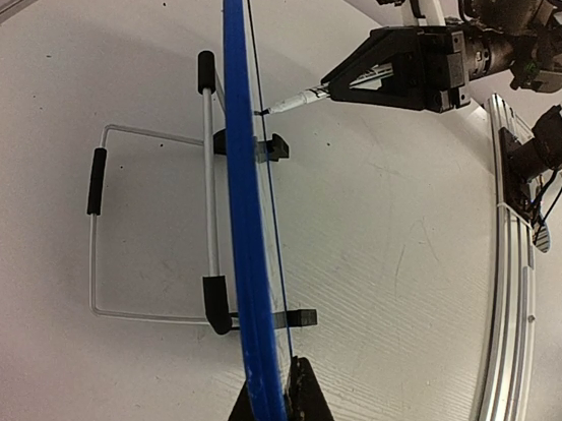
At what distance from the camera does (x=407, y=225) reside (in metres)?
0.374

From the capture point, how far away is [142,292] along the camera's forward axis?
0.240 metres

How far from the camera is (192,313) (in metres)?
0.249

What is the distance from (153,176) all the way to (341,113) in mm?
241

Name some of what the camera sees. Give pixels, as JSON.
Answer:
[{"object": "wire stand", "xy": [150, 226]}]

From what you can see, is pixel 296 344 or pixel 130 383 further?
pixel 296 344

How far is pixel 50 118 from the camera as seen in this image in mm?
260

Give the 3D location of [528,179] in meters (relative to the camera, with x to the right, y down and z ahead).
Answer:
(0.438, -0.050, 0.502)

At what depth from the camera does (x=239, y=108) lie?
6.9 cm

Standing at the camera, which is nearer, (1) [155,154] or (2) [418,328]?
(1) [155,154]

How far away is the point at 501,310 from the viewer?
37.3 centimetres

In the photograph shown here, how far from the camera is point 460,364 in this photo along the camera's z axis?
325mm

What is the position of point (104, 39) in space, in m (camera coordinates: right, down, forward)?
(-0.198, -0.188, 0.318)

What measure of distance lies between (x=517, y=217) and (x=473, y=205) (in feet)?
0.356

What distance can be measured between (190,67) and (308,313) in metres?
0.278

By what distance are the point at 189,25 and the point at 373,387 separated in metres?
0.445

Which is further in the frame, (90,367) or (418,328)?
(418,328)

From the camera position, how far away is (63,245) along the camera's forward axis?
228 millimetres
